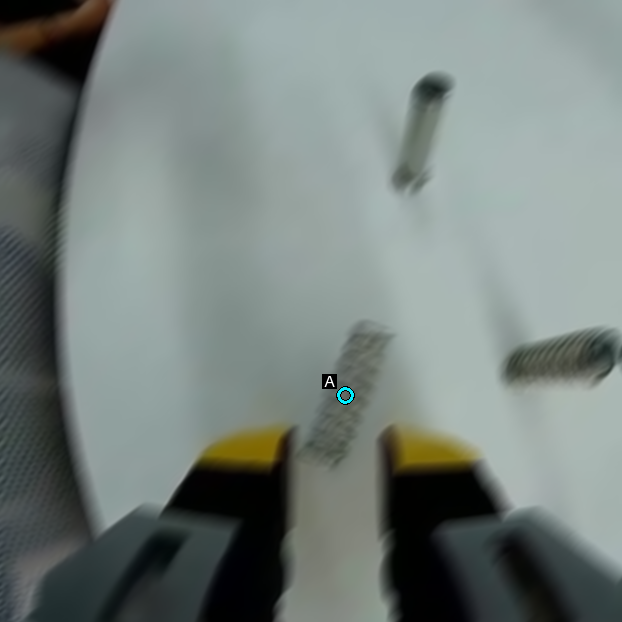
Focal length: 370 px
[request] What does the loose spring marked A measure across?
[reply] 17 millimeters.
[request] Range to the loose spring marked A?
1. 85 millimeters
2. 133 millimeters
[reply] 2
